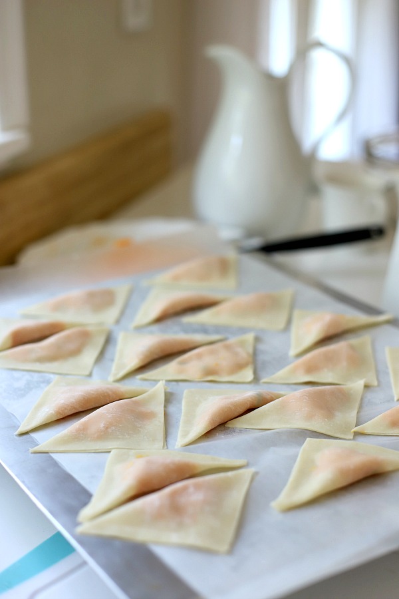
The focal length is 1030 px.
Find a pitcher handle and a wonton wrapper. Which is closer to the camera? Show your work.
Pitcher handle: pixel (350, 92), depth ≈ 115.3 cm
Wonton wrapper: pixel (181, 514), depth ≈ 71.4 cm
Comparison: 71.4 < 115.3
Answer: wonton wrapper
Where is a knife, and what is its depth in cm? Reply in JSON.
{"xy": [314, 239], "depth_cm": 110.3}
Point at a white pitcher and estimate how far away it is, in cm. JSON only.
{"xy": [254, 151], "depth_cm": 114.1}
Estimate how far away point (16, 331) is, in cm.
89.2
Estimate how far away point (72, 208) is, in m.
1.217
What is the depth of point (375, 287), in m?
1.088
